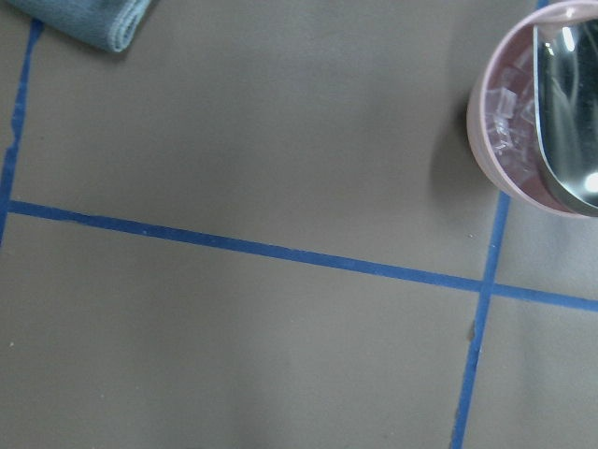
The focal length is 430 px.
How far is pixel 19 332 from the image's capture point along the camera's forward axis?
0.34 metres

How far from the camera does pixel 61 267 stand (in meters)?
0.34

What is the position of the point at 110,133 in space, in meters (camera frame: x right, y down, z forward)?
(-0.150, -0.071, 0.343)

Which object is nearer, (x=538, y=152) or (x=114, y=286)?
(x=538, y=152)

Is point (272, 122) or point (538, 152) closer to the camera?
point (538, 152)

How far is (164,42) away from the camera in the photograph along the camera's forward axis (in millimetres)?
344

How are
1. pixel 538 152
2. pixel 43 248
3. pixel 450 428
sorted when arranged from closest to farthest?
pixel 538 152 < pixel 43 248 < pixel 450 428

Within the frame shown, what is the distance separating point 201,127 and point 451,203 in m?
0.21

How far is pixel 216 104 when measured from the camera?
0.35 m

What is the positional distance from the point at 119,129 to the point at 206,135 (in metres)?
0.07

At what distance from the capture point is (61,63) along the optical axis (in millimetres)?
339

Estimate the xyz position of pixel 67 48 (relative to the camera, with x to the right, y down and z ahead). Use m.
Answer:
(-0.183, -0.138, 0.339)

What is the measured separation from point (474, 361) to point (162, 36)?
1.217ft

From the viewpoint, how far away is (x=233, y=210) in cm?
35.0

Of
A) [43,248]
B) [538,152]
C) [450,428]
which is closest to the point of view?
[538,152]

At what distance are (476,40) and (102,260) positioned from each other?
356 millimetres

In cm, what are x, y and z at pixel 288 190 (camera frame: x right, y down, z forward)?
(-1.0, -2.7, 35.3)

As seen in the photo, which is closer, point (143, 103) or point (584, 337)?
point (143, 103)

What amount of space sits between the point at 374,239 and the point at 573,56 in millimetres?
188

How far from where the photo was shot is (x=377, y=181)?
14.07 inches

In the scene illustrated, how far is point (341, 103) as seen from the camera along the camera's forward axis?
0.35 m

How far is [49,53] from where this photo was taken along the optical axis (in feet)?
1.11

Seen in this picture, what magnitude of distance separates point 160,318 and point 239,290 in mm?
67
